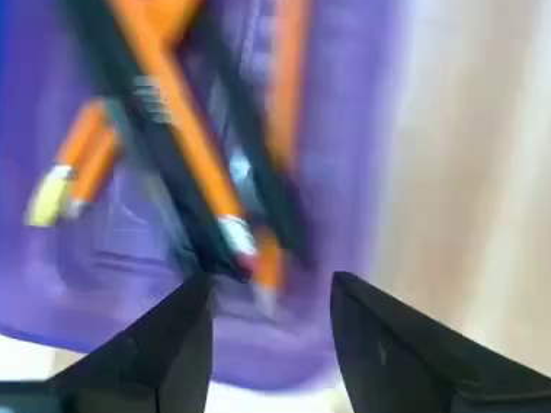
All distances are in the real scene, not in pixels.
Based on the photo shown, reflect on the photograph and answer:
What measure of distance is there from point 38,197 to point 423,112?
14.9cm

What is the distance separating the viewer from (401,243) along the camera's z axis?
0.563 ft

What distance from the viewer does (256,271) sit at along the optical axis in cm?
16.8

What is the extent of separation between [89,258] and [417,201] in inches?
5.14

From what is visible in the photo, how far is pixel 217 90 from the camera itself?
0.171 metres

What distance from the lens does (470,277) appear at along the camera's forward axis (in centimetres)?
16.8

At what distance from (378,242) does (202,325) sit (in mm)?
102

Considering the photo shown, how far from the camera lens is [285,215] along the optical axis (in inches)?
6.53

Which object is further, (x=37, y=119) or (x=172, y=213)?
(x=37, y=119)

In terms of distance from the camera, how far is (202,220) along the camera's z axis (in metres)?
0.165

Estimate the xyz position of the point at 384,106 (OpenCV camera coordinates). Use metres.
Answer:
(0.038, -0.035, 0.171)

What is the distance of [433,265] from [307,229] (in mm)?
46

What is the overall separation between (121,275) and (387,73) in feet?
0.420

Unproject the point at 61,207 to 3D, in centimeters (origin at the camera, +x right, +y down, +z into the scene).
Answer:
(-8.5, 0.0, 18.1)

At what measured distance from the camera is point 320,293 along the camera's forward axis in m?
0.175

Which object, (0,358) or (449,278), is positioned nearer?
(449,278)

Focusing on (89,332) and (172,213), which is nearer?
(172,213)

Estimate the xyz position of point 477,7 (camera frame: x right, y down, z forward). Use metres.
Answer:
(0.068, -0.067, 0.166)

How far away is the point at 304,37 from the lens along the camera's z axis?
172 millimetres

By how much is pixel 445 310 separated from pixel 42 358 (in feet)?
0.542

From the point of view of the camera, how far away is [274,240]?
16.8cm
